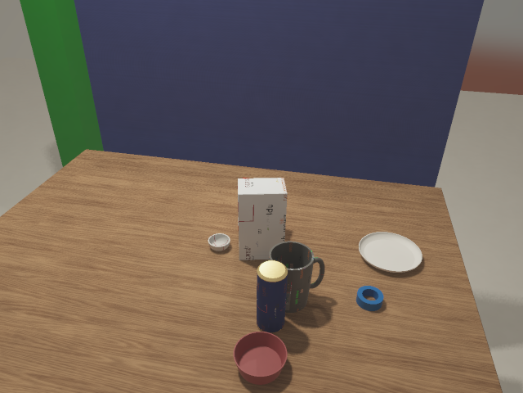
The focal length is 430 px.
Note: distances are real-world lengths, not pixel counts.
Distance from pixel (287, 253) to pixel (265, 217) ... 97mm
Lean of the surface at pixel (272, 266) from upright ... 90 degrees
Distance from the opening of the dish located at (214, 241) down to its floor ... 16mm
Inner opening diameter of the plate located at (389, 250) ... 137mm
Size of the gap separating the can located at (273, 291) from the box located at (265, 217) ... 157mm
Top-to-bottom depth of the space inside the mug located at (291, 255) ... 110mm
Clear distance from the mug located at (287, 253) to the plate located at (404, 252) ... 142mm
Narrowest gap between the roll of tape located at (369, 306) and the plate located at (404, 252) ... 66mm
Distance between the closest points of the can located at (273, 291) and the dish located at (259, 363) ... 23mm
